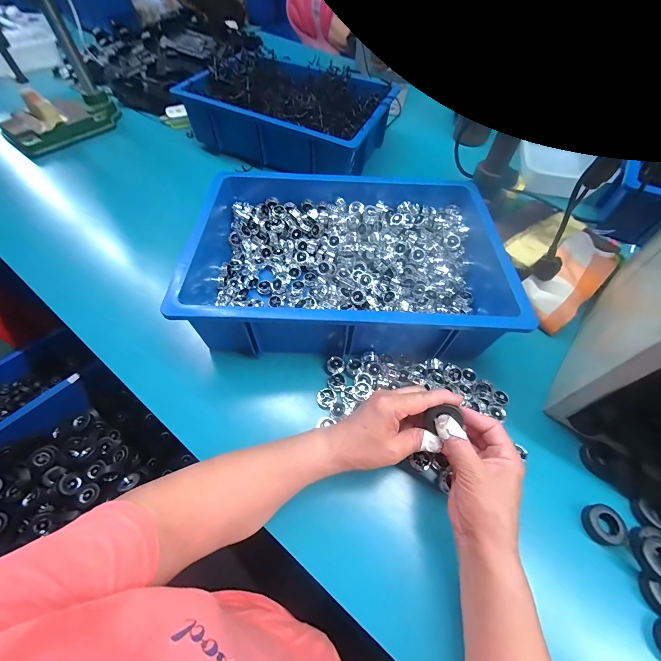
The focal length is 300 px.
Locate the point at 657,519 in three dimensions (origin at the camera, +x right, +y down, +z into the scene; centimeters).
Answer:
(37.0, 21.4, 34.4)

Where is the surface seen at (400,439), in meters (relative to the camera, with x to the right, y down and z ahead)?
(0.070, 0.109, 0.304)

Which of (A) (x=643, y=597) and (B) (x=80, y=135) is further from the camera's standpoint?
(B) (x=80, y=135)

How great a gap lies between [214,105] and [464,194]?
59.6 cm

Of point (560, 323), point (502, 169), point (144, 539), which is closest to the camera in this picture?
point (144, 539)

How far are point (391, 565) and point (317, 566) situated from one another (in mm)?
86

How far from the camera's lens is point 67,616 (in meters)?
0.172

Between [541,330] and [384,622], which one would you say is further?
[541,330]

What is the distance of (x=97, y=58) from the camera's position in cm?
100.7

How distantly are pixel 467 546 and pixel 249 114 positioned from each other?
845 mm

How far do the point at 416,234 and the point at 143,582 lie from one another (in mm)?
565

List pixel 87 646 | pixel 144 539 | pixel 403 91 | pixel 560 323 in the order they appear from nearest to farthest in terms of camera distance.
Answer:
1. pixel 87 646
2. pixel 144 539
3. pixel 560 323
4. pixel 403 91

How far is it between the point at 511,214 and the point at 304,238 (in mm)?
527

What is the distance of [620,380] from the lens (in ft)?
1.040

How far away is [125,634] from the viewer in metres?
0.186

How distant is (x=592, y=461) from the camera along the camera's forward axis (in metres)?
0.374

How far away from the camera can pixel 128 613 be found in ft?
0.666

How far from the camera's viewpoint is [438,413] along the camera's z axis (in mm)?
318

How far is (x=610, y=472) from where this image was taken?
366 mm

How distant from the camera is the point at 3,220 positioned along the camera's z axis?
541 millimetres

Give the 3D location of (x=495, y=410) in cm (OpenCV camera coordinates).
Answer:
(21.8, 10.5, 40.0)

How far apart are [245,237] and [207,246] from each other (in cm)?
7.1

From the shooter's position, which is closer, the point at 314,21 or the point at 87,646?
the point at 87,646
